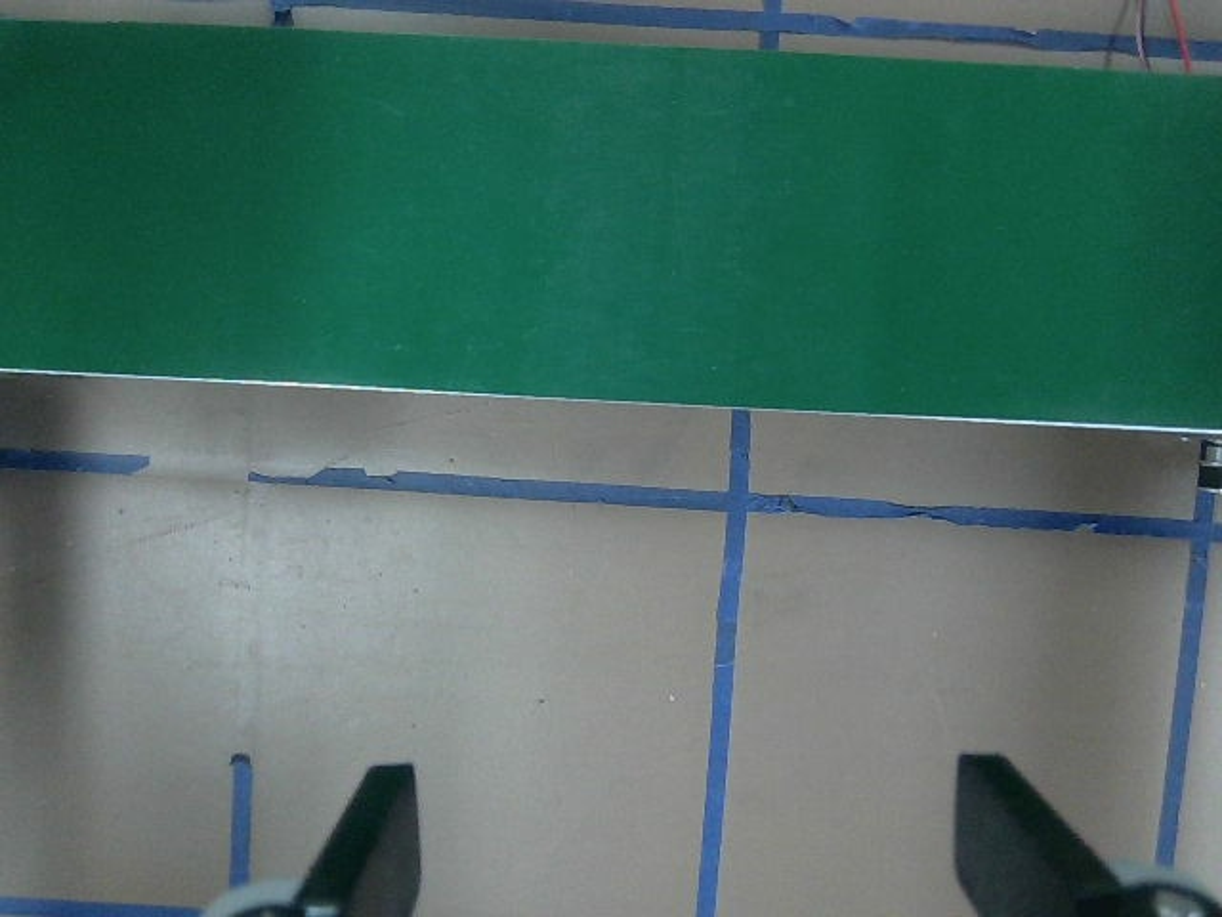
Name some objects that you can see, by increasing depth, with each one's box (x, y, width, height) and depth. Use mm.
- green rectangular board: [0, 21, 1222, 409]; 379 mm
- blue tape: [695, 411, 55, 506]; 451 mm
- blue tape: [248, 468, 478, 44]; 454 mm
- blue tape: [0, 449, 149, 27]; 455 mm
- blue tape: [229, 753, 25, 135]; 466 mm

